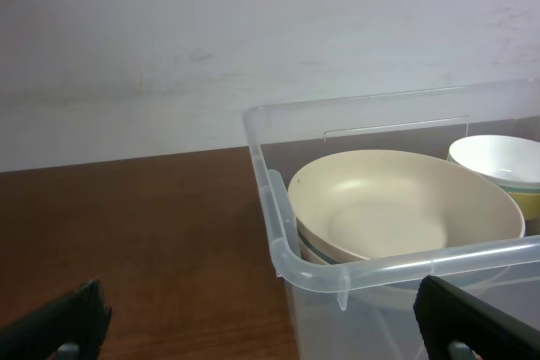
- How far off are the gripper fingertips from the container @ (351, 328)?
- About 0.193m.
